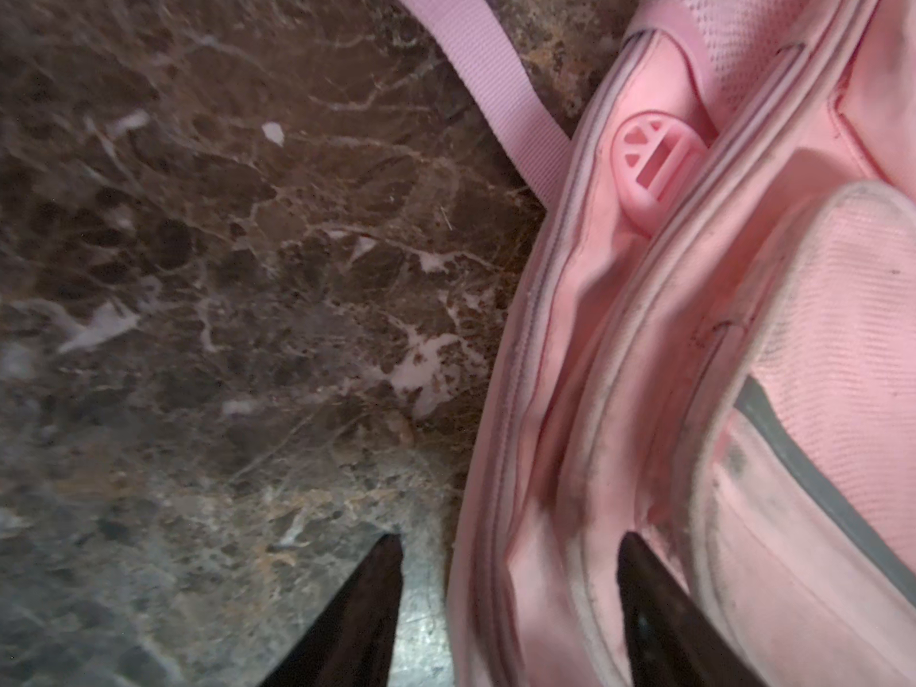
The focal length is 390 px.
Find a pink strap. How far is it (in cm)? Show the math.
Location: (503, 101)
Endpoints: (477, 103), (524, 70)
Span in the image = √((524 - 477)² + (103 - 70)²) = 57 px
Real span ≈ 2.1 cm
Distance from the camera = focal length × real span / span in the image = 390 × 2.1 / 57 = 14.4 cm
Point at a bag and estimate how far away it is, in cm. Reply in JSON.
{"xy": [894, 518], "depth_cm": 13.9}
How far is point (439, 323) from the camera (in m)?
0.137
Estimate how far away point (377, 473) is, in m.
0.131
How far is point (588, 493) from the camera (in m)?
0.097
